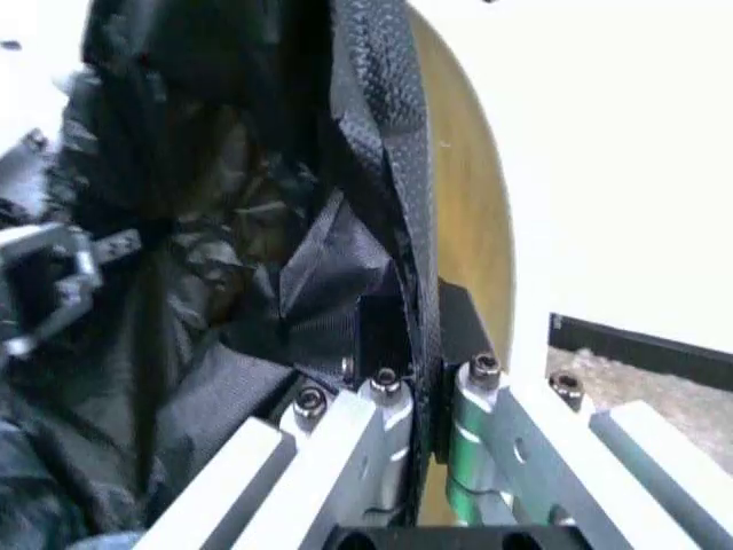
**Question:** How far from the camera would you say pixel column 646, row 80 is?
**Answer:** About 13.8 in.

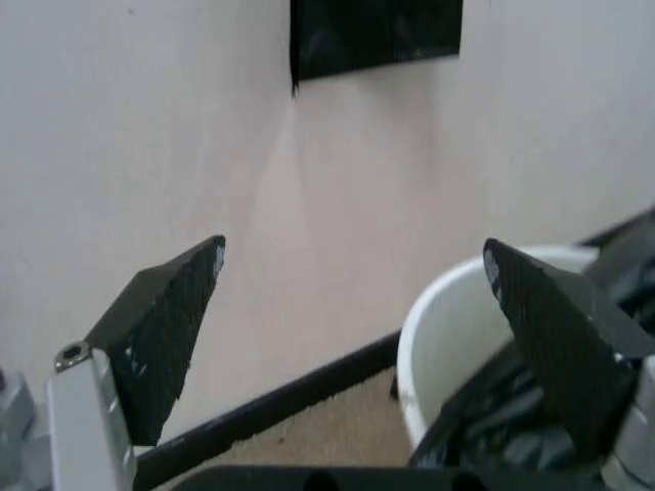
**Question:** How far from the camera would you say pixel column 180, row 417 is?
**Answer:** About 20.6 in.

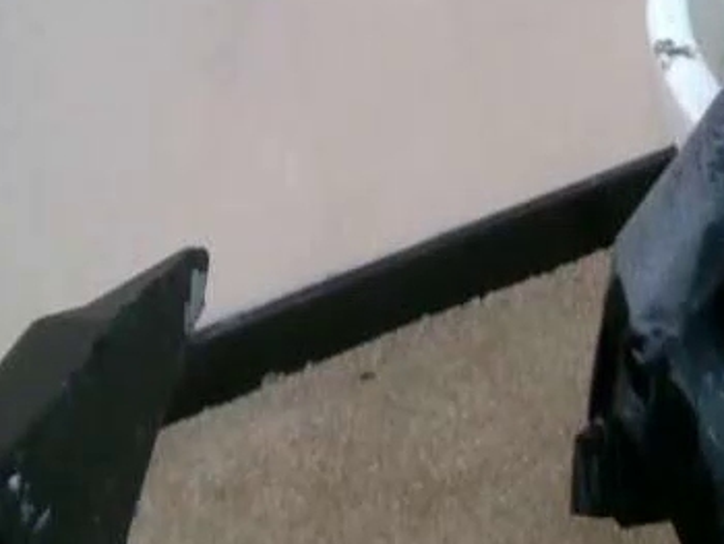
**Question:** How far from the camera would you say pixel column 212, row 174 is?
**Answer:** About 18.7 in.

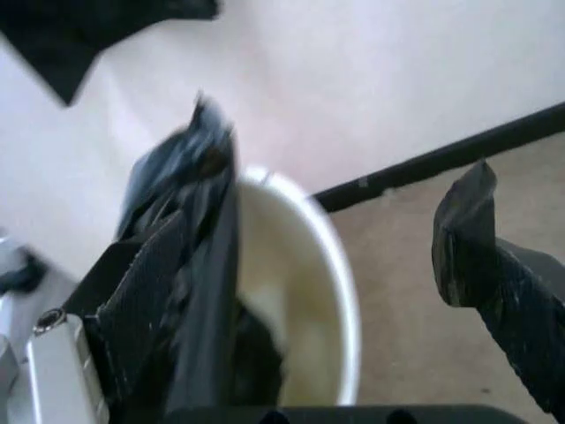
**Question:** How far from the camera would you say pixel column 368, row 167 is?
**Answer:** About 23.0 in.

